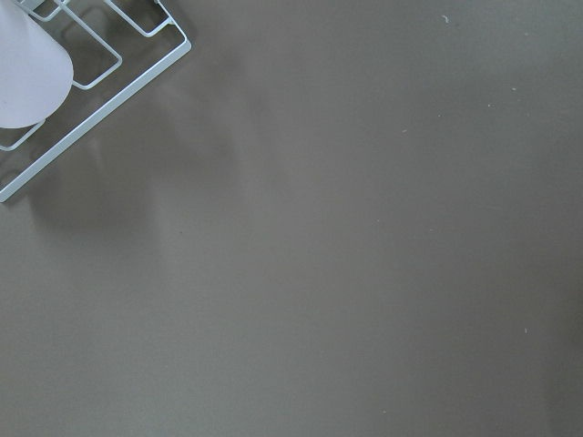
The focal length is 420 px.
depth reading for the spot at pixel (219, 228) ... 0.37 m.
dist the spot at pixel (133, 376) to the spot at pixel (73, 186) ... 0.18 m.
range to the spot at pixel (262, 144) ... 0.37 m.
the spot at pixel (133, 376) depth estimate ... 0.37 m.
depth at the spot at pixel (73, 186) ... 0.38 m.
